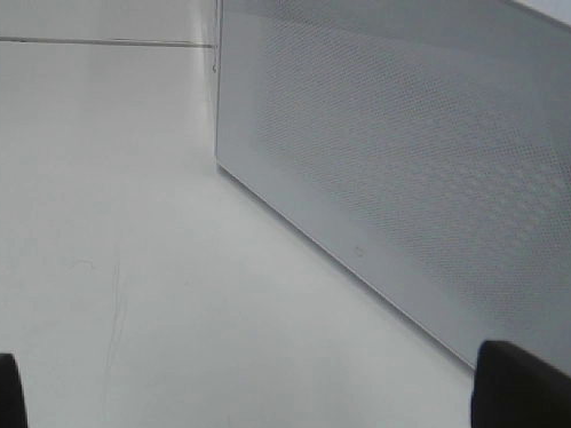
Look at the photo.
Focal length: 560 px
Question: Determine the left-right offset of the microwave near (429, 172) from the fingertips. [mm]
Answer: Approximately 110 millimeters to the right.

